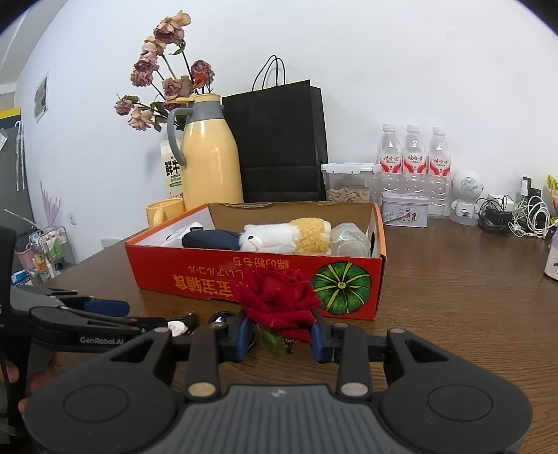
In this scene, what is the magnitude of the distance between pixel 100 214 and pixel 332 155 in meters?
1.213

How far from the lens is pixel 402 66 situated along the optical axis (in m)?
0.478

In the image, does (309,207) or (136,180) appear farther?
(136,180)

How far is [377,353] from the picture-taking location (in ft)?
0.286

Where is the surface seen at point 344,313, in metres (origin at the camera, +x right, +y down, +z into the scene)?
(0.065, 0.062, 0.252)

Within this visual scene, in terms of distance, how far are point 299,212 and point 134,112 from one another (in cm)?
52.6

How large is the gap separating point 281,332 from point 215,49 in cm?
87.9

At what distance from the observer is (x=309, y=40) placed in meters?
0.531

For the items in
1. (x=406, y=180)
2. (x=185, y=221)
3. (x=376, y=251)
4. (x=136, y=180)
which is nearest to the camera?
(x=376, y=251)

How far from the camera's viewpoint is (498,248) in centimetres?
37.4

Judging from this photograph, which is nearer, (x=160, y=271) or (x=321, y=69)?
(x=160, y=271)

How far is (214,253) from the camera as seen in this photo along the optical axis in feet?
0.880

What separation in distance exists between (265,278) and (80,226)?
1716 millimetres

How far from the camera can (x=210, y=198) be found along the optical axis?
0.541 metres

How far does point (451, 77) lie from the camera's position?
1.426 feet

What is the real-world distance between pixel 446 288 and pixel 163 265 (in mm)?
362

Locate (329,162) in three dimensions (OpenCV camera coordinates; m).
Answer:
(0.135, -0.239, 0.658)

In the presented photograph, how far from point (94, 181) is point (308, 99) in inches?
46.82

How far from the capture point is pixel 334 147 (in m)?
0.638

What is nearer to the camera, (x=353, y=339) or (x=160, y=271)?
(x=353, y=339)

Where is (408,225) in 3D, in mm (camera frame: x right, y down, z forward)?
(280, -57, 513)

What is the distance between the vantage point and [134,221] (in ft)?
3.439

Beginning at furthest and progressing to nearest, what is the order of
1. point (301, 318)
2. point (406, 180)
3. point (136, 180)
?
point (136, 180)
point (406, 180)
point (301, 318)
